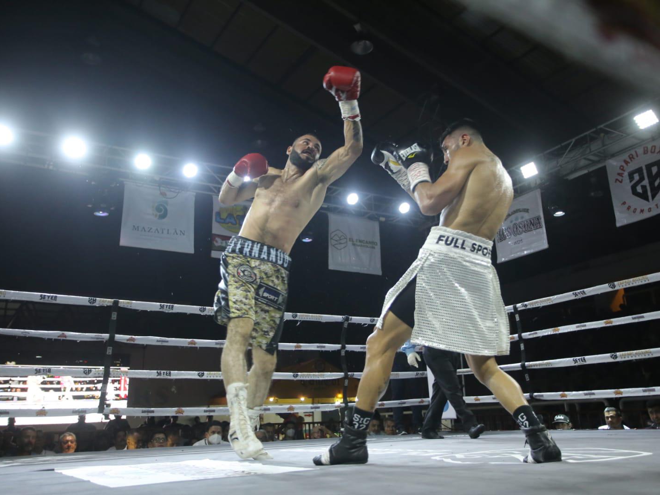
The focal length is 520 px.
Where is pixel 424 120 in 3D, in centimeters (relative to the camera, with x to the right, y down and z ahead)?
(145, -195, 792)

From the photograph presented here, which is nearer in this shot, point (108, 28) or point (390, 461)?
point (390, 461)

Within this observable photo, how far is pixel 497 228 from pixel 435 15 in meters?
5.30

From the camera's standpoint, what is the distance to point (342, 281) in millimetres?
10960

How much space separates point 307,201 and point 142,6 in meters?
6.17

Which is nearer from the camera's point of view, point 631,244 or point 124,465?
point 124,465

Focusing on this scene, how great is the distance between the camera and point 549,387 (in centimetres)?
930

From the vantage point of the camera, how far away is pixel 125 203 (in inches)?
266

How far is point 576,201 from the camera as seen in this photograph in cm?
956

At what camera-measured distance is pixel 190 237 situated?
7.07m

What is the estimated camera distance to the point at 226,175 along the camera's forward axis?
7693 mm

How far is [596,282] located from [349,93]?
9396mm

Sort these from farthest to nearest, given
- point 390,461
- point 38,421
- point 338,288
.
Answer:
point 338,288 → point 38,421 → point 390,461

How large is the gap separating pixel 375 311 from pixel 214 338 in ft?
11.2

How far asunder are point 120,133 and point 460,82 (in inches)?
190

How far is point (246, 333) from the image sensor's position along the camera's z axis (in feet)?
7.53

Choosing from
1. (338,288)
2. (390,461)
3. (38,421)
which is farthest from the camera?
(338,288)

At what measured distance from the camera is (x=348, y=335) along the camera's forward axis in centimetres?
1219

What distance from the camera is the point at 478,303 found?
6.08ft

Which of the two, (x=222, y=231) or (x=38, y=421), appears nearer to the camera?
(x=222, y=231)

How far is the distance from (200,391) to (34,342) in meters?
3.23

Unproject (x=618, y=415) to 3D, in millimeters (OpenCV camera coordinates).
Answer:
(2567, 1492, 4563)

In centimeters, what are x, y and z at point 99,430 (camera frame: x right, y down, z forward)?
(-270, 214, 605)
